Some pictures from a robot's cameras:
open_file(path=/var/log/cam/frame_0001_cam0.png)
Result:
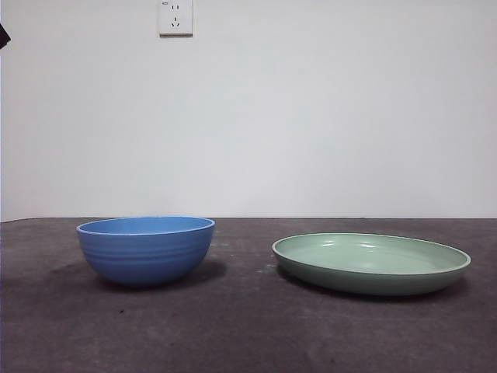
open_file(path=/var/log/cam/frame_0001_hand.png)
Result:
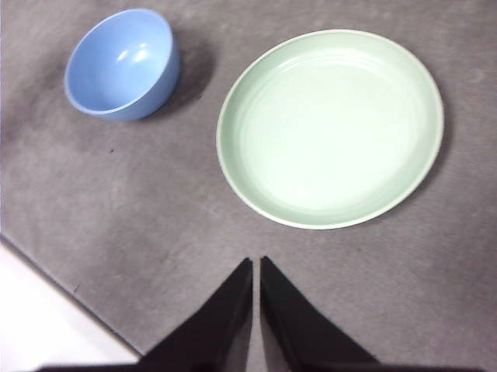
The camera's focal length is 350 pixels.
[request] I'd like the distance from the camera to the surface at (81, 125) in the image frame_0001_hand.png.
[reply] The surface at (81, 125) in the image frame_0001_hand.png lies at roughly 44.4 cm from the camera.
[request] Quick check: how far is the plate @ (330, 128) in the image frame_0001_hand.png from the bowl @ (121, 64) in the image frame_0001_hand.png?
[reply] The estimated distance from the bowl @ (121, 64) in the image frame_0001_hand.png to the plate @ (330, 128) in the image frame_0001_hand.png is 27.6 cm.
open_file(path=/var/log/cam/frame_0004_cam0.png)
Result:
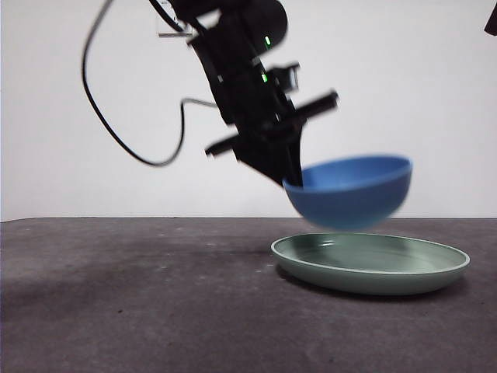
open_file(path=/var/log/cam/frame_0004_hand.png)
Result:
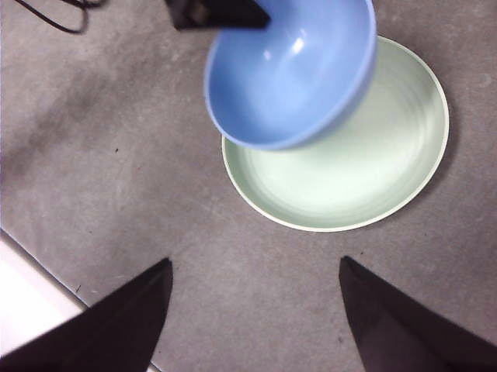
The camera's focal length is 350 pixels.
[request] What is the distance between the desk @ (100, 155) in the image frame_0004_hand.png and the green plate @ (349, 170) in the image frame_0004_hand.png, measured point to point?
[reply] Measured point to point, the desk @ (100, 155) in the image frame_0004_hand.png and the green plate @ (349, 170) in the image frame_0004_hand.png are 28.8 cm apart.
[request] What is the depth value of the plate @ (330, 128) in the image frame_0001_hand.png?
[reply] The z-distance from the camera to the plate @ (330, 128) in the image frame_0001_hand.png is 34.1 cm.
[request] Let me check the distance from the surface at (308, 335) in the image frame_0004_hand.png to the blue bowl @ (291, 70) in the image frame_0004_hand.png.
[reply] The distance of the surface at (308, 335) in the image frame_0004_hand.png from the blue bowl @ (291, 70) in the image frame_0004_hand.png is about 21.7 cm.
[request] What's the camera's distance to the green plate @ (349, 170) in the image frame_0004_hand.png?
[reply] The green plate @ (349, 170) in the image frame_0004_hand.png sits 32.1 cm from the camera.
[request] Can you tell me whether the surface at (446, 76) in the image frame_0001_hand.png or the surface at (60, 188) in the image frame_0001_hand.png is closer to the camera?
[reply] Of the surface at (446, 76) in the image frame_0001_hand.png and the surface at (60, 188) in the image frame_0001_hand.png, the shallower in depth is the surface at (446, 76) in the image frame_0001_hand.png.
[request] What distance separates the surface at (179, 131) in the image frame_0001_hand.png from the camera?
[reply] Seen from the camera, the surface at (179, 131) in the image frame_0001_hand.png lies at a depth of 39.6 cm.
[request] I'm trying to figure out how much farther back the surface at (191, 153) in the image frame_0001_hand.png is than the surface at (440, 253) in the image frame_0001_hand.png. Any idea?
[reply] The front-to-back separation from the surface at (440, 253) in the image frame_0001_hand.png back to the surface at (191, 153) in the image frame_0001_hand.png is 10.2 cm.
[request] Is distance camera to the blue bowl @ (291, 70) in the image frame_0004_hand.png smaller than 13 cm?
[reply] No
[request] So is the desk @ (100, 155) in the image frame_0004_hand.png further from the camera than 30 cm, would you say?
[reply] Yes
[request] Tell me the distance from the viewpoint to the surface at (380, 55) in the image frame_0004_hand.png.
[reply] Looking through the camera, the surface at (380, 55) in the image frame_0004_hand.png is about 34.2 cm away.
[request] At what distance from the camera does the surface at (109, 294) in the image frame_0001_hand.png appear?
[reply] The distance between the lens and the surface at (109, 294) in the image frame_0001_hand.png is 35.3 cm.
